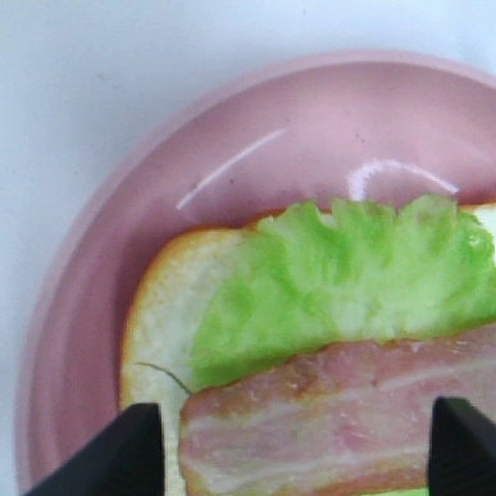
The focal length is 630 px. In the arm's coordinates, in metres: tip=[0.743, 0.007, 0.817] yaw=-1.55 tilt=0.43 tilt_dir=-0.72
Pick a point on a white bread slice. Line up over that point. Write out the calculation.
White bread slice: pixel (192, 263)
Where the gripper would land: (239, 391)
Gap right in the picture ~ -0.010 m
Gap up in the picture ~ 0.033 m
Picture right, in the arm's axes = (cos(yaw), sin(yaw)) = (cos(-1.55), sin(-1.55)) = (0.021, -1.000)
Picture up, in the arm's axes = (-sin(yaw), cos(yaw)) = (1.000, 0.021)
Move = gap right * picture right + gap up * picture up = -0.010 * (0.021, -1.000) + 0.033 * (1.000, 0.021) = (0.033, 0.011) m
Target = tip + move = (0.743, 0.007) + (0.033, 0.011) = (0.776, 0.018) m
Distance to move = sqrt(0.033**2 + 0.011**2) = 0.035 m
Lined up to begin with (within 0.02 m)? 0.035 >= 0.02, so no
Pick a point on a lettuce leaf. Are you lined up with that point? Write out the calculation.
Lettuce leaf: pixel (364, 269)
Where the gripper would land: (239, 391)
Gap right in the picture ~ 0.039 m
Gap up in the picture ~ 0.031 m
Picture right, in the arm's axes = (cos(yaw), sin(yaw)) = (cos(-1.55), sin(-1.55)) = (0.021, -1.000)
Picture up, in the arm's axes = (-sin(yaw), cos(yaw)) = (1.000, 0.021)
Move = gap right * picture right + gap up * picture up = 0.039 * (0.021, -1.000) + 0.031 * (1.000, 0.021) = (0.032, -0.038) m
Target = tip + move = (0.743, 0.007) + (0.032, -0.038) = (0.775, -0.031) m
Distance to move = sqrt(0.032**2 + (-0.038)**2) = 0.050 m
Lined up (within 0.02 m)? 0.050 >= 0.02, so no
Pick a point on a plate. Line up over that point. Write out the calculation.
Plate: pixel (376, 124)
Where the gripper would land: (239, 391)
Gap right in the picture ~ 0.047 m
Gap up in the picture ~ 0.075 m
Picture right, in the arm's axes = (cos(yaw), sin(yaw)) = (cos(-1.55), sin(-1.55)) = (0.021, -1.000)
Picture up, in the arm's axes = (-sin(yaw), cos(yaw)) = (1.000, 0.021)
Move = gap right * picture right + gap up * picture up = 0.047 * (0.021, -1.000) + 0.075 * (1.000, 0.021) = (0.076, -0.045) m
Target = tip + move = (0.743, 0.007) + (0.076, -0.045) = (0.819, -0.038) m
Distance to move = sqrt(0.076**2 + (-0.045)**2) = 0.088 m
Lined up to begin with (within 0.02 m)? 0.088 >= 0.02, so no
